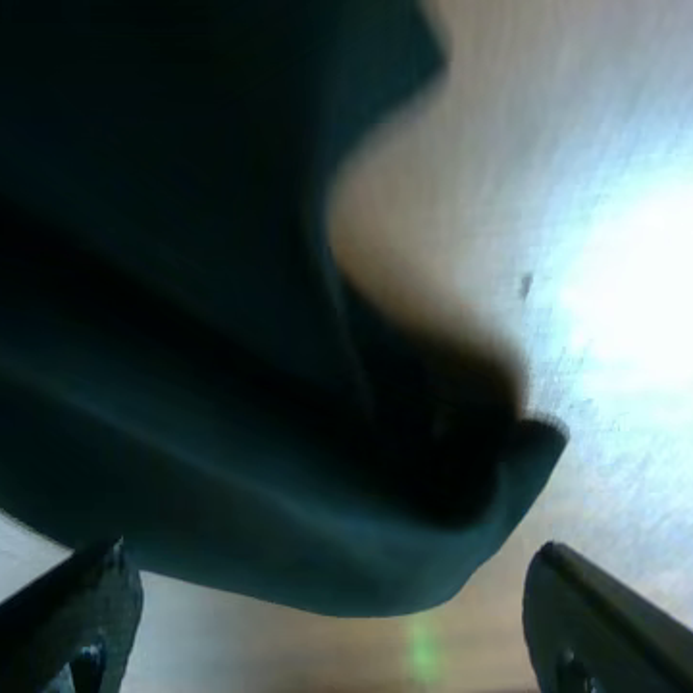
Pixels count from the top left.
The end effector reaches the dark fabric at x=39, y=305 with its fingertips after moving seven centimetres to the left, one centimetre up and seven centimetres forward.
